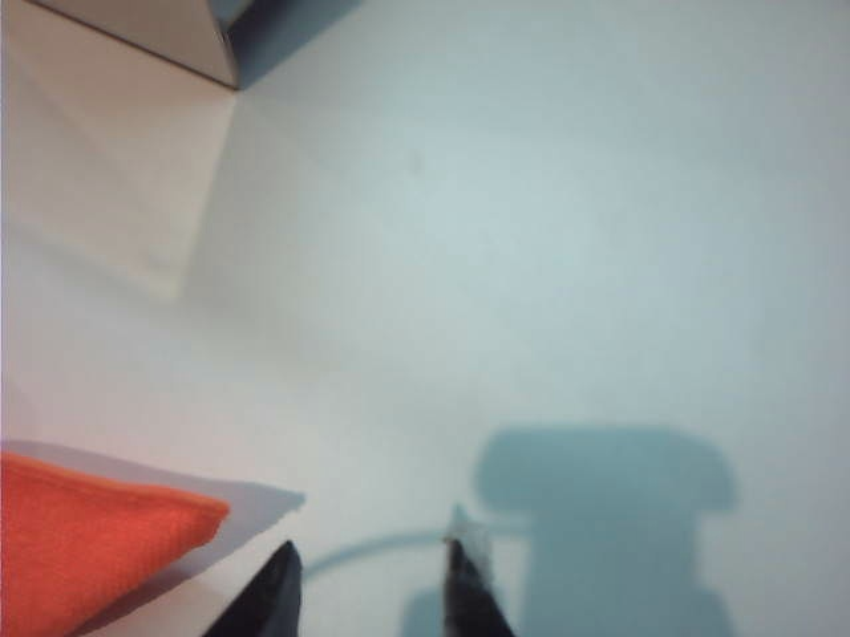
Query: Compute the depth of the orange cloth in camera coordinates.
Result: 175 mm
